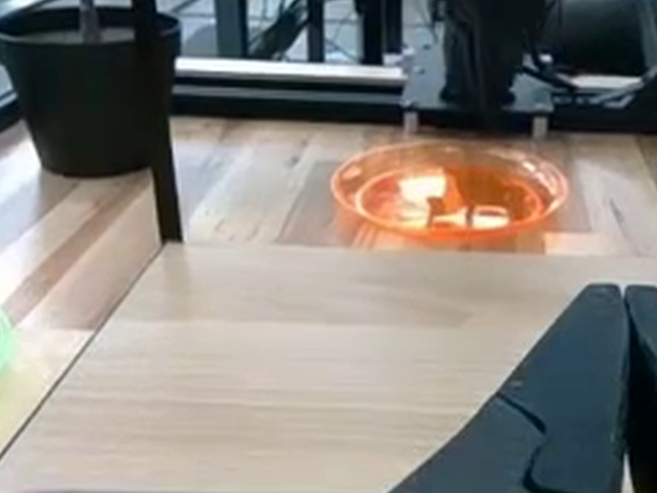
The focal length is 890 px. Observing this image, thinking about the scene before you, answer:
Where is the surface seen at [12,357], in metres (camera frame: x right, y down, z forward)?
(-0.143, 0.050, 0.471)

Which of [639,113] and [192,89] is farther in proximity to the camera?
[192,89]

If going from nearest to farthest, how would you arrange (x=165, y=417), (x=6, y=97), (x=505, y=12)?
(x=165, y=417) → (x=505, y=12) → (x=6, y=97)

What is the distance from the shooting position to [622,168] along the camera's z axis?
66.0 cm

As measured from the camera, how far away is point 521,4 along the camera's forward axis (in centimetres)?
53.2

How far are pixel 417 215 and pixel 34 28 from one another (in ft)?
1.03

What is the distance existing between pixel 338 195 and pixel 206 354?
25.3 centimetres

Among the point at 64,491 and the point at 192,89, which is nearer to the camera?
the point at 64,491

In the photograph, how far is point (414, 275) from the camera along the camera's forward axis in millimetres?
424

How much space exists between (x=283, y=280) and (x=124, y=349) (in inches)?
3.00

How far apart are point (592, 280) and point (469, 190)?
0.23 metres

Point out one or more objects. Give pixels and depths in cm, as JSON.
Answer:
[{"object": "shelf", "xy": [327, 384], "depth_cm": 34.9}]

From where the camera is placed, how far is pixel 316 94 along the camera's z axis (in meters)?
0.80

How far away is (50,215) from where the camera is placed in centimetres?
61.8

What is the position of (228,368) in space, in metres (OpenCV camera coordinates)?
(-0.035, 0.046, 0.363)

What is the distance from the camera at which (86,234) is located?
1.938ft

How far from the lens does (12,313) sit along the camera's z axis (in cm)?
50.6

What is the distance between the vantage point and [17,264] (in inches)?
21.90
